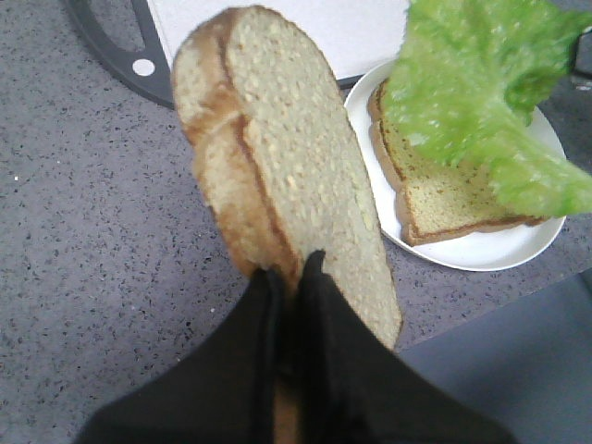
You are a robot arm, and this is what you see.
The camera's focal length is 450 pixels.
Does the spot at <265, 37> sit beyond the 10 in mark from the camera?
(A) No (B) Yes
A
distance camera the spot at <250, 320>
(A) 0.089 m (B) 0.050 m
A
